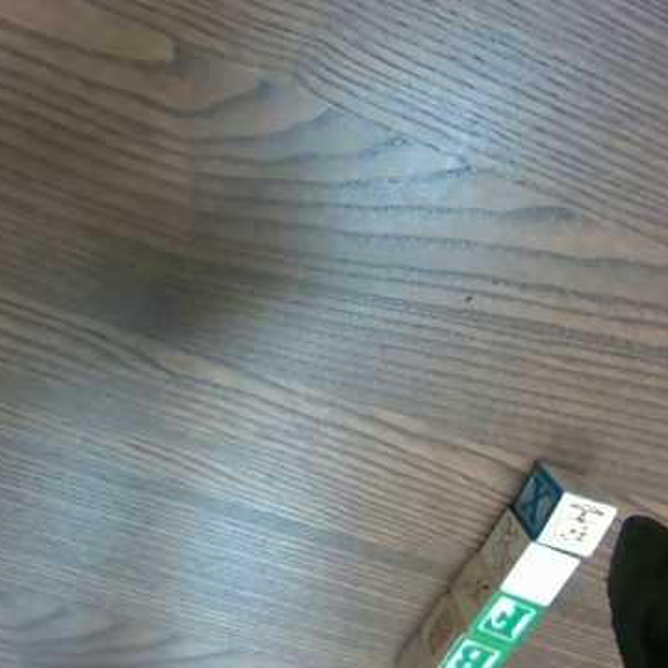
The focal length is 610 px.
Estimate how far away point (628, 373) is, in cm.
29.7
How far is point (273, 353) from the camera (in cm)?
28.3
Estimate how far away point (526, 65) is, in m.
0.25
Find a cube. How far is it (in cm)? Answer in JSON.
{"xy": [566, 513], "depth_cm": 28.4}
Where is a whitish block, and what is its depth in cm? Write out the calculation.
Position in the image: (533, 568)
Edges: (503, 591), (537, 545)
Apparent size = sqrt((537 - 503)**2 + (591 - 545)**2) = 57 px
Real size ~ 2.9 cm
Depth = focal length * real size / apparent size = 610 * 2.9 / 57 = 31.0 cm
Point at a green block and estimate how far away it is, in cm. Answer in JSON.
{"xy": [509, 618], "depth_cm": 30.2}
